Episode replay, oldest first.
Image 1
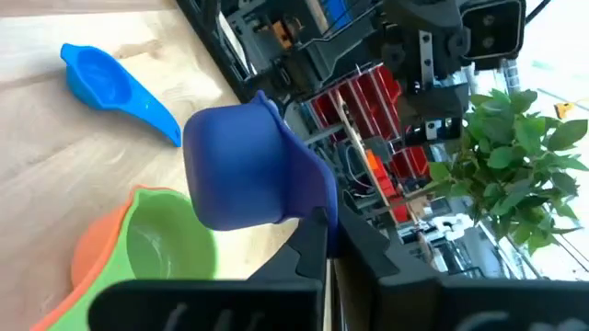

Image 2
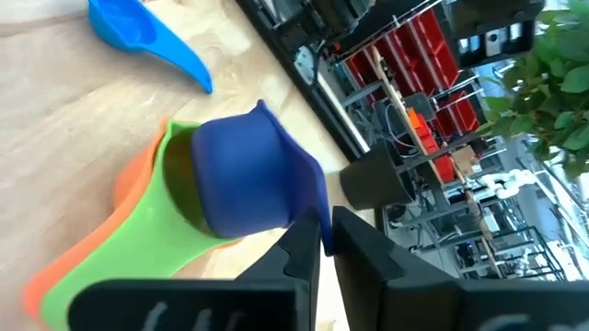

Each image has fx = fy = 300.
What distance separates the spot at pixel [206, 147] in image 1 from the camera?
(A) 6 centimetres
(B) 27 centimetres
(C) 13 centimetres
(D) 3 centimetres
(C)
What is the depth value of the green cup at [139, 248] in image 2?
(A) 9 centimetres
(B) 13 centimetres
(B)
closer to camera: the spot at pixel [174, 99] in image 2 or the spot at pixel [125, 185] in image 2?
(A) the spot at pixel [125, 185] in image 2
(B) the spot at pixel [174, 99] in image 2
(A)
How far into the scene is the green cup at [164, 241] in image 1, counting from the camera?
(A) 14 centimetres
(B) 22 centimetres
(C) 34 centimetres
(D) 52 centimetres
(B)
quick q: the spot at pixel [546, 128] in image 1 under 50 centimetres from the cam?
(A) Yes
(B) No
(A)
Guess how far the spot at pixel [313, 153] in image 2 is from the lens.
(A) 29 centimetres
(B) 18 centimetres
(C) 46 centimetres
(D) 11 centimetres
(C)
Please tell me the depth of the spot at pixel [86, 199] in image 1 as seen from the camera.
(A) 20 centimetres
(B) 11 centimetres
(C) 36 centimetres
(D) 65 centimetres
(A)
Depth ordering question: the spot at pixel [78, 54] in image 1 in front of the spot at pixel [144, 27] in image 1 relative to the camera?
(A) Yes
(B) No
(A)
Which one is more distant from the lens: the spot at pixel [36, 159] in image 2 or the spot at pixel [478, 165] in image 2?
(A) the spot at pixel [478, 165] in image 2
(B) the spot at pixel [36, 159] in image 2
(A)
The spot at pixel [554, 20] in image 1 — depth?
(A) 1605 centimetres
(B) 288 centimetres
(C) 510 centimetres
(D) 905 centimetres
(B)
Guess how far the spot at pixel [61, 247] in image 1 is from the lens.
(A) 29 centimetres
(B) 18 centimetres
(B)
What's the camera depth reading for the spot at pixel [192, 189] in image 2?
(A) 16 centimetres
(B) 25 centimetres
(A)
